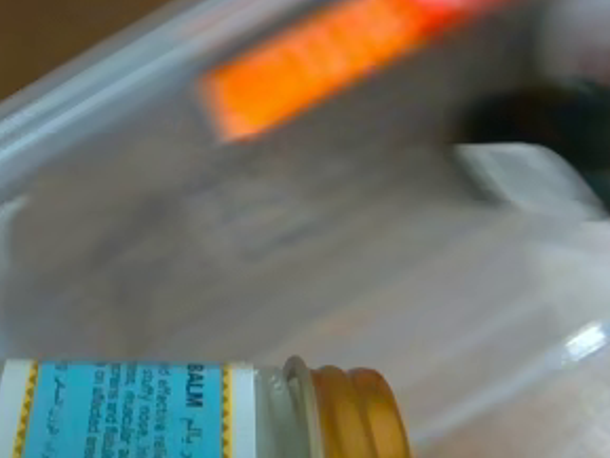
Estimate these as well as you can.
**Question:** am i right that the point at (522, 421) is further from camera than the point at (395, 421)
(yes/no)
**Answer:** yes

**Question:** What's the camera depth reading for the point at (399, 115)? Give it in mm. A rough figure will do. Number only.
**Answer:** 293

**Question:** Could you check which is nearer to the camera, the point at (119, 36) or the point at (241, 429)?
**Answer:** point at (241, 429)

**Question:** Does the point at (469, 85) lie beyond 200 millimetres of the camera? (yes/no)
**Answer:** yes

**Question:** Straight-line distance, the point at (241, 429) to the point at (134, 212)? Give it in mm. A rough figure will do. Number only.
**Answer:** 209

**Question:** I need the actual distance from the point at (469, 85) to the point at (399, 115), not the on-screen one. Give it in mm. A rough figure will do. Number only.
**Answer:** 31

